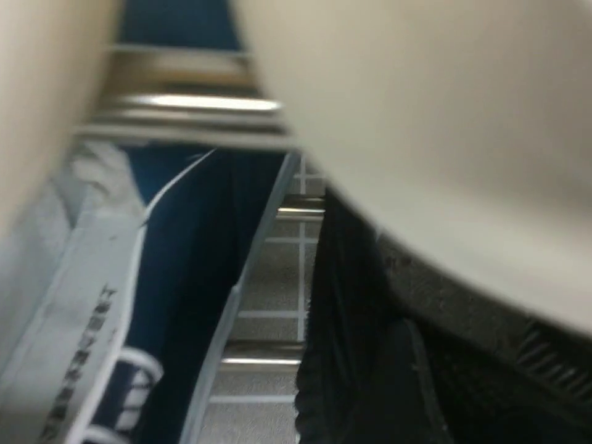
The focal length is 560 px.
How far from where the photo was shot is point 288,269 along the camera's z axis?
283 millimetres

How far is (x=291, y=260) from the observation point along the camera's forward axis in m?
0.285

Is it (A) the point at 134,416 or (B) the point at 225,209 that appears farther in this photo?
(B) the point at 225,209

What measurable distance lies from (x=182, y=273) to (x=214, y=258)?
0.015 metres

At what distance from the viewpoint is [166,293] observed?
0.141 m

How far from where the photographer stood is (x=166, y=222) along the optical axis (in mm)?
145

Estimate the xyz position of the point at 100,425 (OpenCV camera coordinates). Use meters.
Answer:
(-0.042, 0.043, 0.121)

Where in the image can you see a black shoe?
(367,345)

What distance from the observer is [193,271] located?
0.151 metres

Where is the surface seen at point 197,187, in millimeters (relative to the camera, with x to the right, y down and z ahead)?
(-27, -9, 154)

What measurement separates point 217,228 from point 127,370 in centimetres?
4.8

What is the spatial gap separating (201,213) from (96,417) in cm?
5.8

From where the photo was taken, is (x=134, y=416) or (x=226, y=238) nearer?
(x=134, y=416)

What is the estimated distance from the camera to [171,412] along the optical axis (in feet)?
0.467

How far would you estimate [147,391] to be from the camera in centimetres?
13.1

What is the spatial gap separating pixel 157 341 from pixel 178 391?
1.8 centimetres

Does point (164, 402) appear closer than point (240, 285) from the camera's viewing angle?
Yes

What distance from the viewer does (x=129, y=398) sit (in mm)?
127
